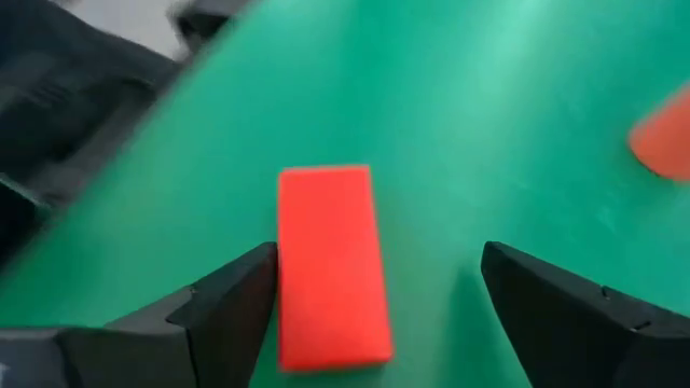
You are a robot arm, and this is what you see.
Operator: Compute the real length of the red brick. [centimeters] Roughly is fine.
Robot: approximately 6 centimetres
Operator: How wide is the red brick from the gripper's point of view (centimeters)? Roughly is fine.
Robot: approximately 3 centimetres
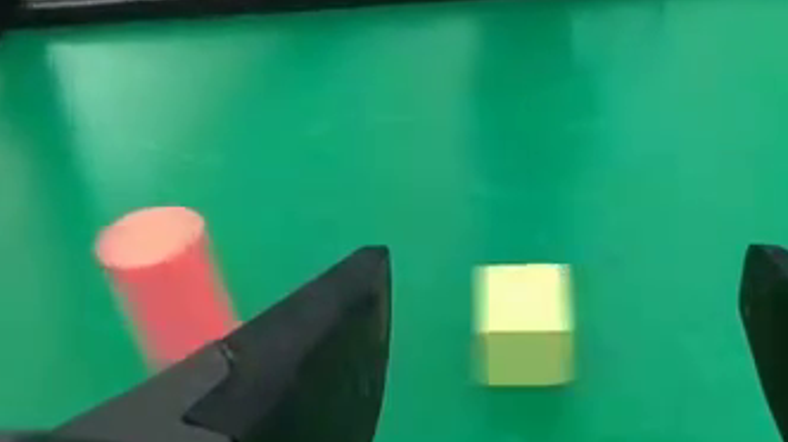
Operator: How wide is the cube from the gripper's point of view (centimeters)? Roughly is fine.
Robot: approximately 3 centimetres
